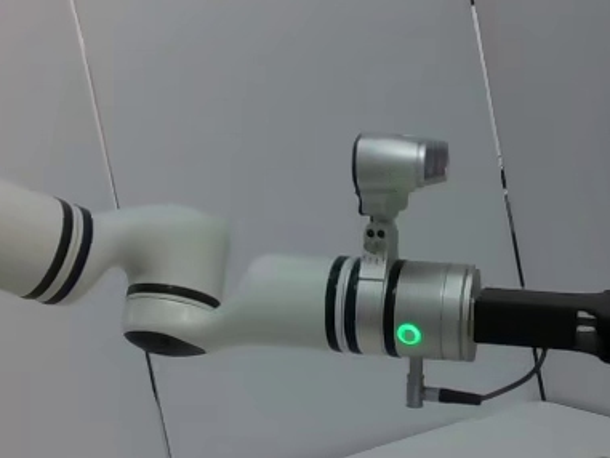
[INFO] pixel (53, 165) camera range: 0.895 metres.
[INFO] true distance pixel (490, 244) to pixel (288, 176): 0.232 metres.
[INFO] estimated depth of pixel (490, 244): 1.023 metres.
[INFO] range to pixel (288, 176): 0.962 metres.
[INFO] depth to pixel (16, 412): 0.896 metres.
[INFO] 3D distance between pixel (316, 152) and pixel (16, 412): 0.367 metres.
